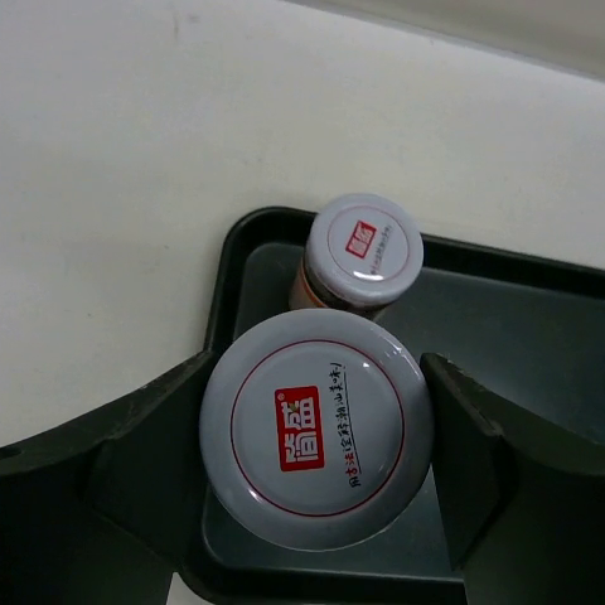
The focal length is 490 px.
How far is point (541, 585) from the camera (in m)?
0.068
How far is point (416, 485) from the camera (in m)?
0.122
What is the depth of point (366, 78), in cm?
42.2
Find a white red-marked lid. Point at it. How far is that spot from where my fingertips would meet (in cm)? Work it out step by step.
Where the fingertips would meet: pixel (319, 364), depth ≈ 14.9 cm
White red-marked lid: pixel (315, 430), depth ≈ 12.3 cm
Ahead = object depth − fingertip depth = 12.3 − 14.9 = -2.6 cm
Right of the fingertips ≈ 0.0 cm
Down from the fingertips ≈ 1.4 cm
Distance = √(ahead² + right² + down²) = √((-2.6)² + 0.0² + 1.4²) = 3.0 cm
